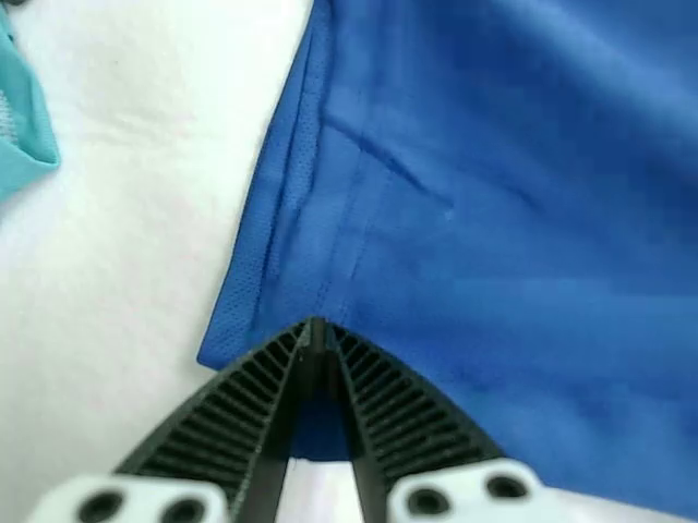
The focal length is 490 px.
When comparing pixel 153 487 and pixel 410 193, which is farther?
pixel 410 193

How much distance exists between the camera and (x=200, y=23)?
156mm

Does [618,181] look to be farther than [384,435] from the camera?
Yes

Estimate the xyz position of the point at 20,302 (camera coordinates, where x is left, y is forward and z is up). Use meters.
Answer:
(0.103, 0.155, -0.012)

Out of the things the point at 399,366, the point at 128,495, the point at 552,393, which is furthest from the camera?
the point at 552,393

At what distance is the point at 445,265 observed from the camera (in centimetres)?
14.1

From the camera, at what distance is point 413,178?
145 millimetres

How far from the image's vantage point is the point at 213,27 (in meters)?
0.15

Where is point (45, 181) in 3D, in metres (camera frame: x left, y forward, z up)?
(0.096, 0.157, 0.026)

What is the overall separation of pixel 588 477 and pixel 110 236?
15.4cm

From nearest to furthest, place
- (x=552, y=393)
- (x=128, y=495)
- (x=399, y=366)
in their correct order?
1. (x=128, y=495)
2. (x=399, y=366)
3. (x=552, y=393)

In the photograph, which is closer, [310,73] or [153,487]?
[153,487]

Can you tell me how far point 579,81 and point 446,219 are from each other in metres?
0.05

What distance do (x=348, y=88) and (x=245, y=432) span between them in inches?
4.07

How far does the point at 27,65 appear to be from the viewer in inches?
5.98

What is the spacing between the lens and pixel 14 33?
163 mm

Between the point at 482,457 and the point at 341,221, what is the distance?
0.265ft

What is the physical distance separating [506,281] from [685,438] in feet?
0.20

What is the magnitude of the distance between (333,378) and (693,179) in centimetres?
11.0

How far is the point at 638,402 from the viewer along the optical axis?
0.439ft

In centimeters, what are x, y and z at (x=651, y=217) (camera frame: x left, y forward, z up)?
(-8.4, 13.7, 1.3)

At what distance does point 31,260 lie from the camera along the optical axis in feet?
0.51

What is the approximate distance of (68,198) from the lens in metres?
0.16
